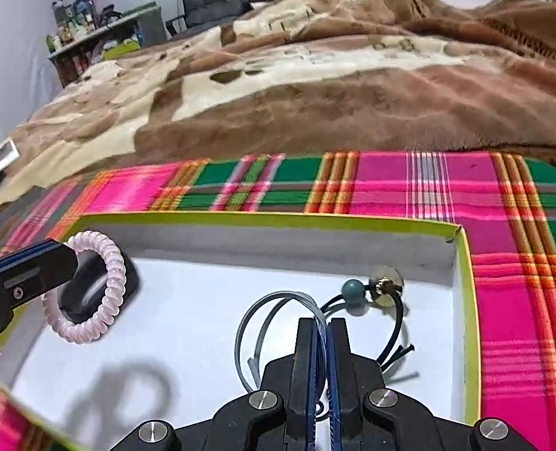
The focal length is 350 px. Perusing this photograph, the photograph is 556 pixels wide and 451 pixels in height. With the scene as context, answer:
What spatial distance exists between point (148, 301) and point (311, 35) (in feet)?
2.923

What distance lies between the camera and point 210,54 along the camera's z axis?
0.896 m

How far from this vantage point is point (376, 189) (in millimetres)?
251

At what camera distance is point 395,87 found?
1.715 ft

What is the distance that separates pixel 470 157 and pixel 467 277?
0.508ft

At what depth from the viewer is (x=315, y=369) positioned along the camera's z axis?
9.3 cm

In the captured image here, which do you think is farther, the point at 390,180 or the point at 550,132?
the point at 550,132

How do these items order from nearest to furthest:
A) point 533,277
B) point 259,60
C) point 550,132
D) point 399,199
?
1. point 533,277
2. point 399,199
3. point 550,132
4. point 259,60

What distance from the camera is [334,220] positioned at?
19.0 cm

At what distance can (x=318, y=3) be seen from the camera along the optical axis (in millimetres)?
1064

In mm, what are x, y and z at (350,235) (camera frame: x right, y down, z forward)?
(39, 5, 189)

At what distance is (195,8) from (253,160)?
2.348 metres

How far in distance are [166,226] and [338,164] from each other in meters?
0.145

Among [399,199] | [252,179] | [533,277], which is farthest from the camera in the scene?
[252,179]

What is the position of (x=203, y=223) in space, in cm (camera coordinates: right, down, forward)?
(-4.7, -0.1, 22.2)

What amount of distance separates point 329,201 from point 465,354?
0.497 feet

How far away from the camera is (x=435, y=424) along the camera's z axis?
0.062m

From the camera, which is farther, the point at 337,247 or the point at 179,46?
the point at 179,46

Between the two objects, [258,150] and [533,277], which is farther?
[258,150]

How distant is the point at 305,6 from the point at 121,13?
175.7 centimetres

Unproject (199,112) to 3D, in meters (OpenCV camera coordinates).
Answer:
(-0.145, -0.206, 0.613)

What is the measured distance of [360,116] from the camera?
1.600 ft

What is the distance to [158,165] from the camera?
0.360 metres
